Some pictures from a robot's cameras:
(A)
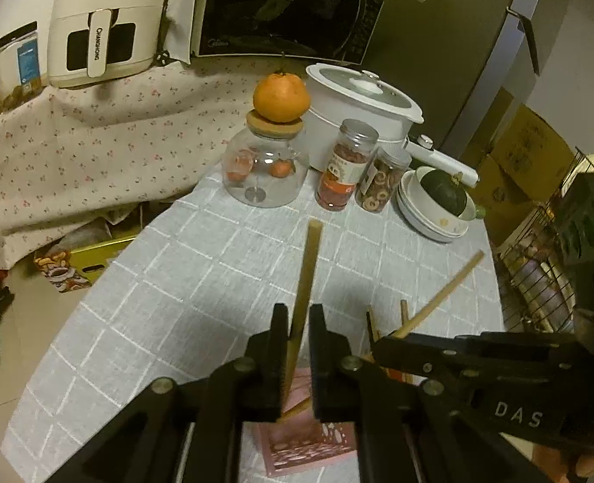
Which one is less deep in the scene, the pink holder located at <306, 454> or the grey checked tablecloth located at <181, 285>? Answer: pink holder
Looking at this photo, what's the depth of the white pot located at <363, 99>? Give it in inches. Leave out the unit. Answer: 14.1
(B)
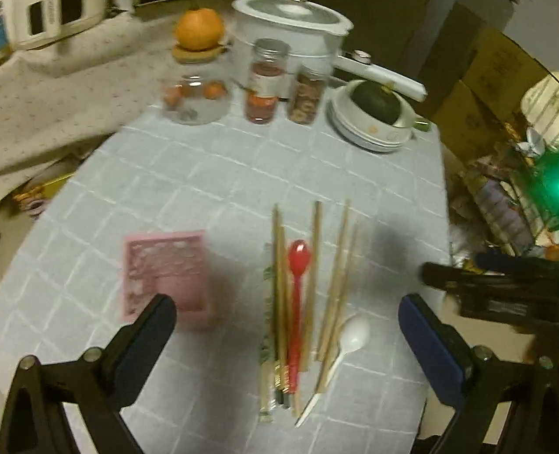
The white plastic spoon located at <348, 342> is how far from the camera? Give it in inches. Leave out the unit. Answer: 11.5
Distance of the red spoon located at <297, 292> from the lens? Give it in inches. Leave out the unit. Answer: 12.2
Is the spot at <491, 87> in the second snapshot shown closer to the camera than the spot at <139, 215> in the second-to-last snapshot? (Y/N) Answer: N.
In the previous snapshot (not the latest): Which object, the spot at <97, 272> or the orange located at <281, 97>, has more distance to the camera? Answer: spot at <97, 272>
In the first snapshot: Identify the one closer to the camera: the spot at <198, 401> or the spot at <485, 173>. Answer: spot at <198, 401>
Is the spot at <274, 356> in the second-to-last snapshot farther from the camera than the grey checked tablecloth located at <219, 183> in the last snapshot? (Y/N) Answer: N.
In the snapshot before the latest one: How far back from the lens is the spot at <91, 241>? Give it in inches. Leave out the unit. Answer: 17.4
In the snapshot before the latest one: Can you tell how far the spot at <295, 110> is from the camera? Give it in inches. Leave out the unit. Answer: 12.7
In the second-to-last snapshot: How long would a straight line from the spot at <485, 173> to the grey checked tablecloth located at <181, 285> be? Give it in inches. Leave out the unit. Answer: 47.7
